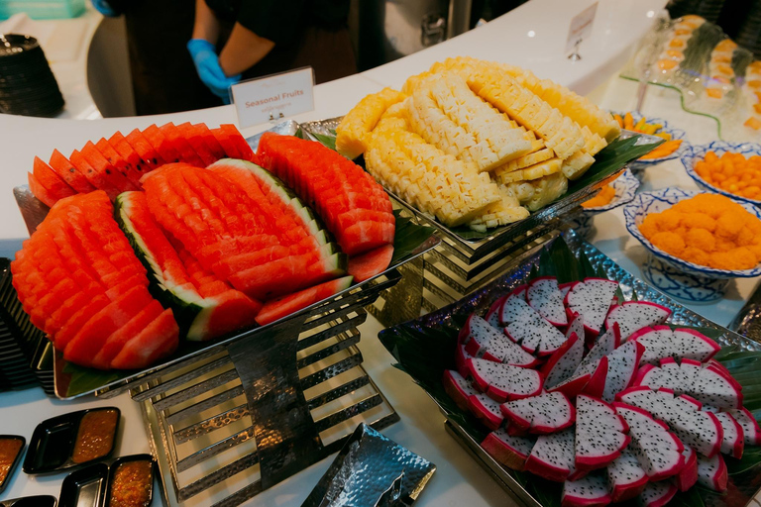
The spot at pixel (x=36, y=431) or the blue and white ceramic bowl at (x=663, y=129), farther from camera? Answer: My answer is the blue and white ceramic bowl at (x=663, y=129).
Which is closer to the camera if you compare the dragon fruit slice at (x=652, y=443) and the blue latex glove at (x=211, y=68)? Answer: The dragon fruit slice is closer to the camera.
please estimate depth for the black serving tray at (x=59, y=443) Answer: It's about 68.5 cm away.
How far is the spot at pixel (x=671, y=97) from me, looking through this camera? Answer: The spot at pixel (x=671, y=97) sits about 137.6 cm away.
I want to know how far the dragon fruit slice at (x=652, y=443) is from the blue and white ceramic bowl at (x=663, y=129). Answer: 73.4 cm
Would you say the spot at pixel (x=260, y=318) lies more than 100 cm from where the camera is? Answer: No
